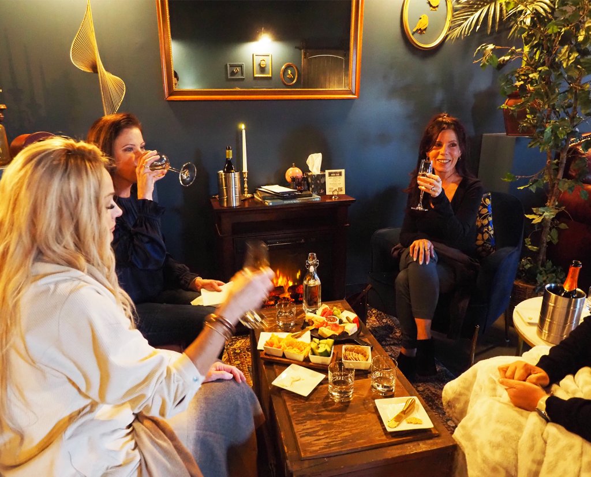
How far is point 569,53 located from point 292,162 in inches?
67.4

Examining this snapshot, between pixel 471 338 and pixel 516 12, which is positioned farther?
pixel 516 12

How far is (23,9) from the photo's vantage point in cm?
236

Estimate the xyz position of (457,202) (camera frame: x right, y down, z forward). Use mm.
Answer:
(902, -200, 2332)

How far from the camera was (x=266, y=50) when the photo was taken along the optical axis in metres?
2.74

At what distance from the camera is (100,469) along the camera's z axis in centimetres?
94

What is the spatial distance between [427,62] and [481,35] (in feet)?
1.46

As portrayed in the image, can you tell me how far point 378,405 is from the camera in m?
1.26

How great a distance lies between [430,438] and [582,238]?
208 cm

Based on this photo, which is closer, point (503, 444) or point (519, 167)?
point (503, 444)

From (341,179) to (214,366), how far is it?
190cm

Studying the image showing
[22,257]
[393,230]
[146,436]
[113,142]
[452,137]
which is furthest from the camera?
[393,230]

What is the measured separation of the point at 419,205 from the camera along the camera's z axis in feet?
7.54

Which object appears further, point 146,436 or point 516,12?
point 516,12

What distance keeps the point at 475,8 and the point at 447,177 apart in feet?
4.24

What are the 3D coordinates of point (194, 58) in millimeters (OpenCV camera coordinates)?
(-635, -1138, 2648)

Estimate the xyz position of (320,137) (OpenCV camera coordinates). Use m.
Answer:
(0.18, -0.72, 2.99)

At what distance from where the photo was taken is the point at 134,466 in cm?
99

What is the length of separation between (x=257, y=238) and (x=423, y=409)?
1.63 m

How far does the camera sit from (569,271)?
149 cm

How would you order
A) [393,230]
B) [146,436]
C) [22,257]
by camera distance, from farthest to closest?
[393,230] → [146,436] → [22,257]

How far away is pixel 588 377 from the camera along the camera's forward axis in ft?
3.96

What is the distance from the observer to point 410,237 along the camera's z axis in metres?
2.38
